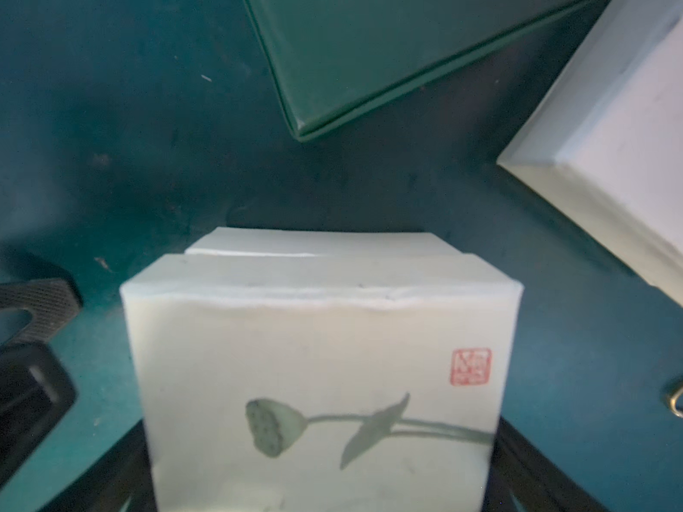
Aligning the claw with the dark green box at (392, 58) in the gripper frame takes 0.8 inches right and 3.8 inches up.
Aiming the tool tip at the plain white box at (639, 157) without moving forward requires 3.4 inches right and 2.9 inches up.
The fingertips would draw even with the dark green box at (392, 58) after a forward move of 0.9 inches.
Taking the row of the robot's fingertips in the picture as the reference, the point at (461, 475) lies below it.
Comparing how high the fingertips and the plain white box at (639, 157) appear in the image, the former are lower.
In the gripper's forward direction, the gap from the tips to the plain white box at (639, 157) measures 0.7 inches.
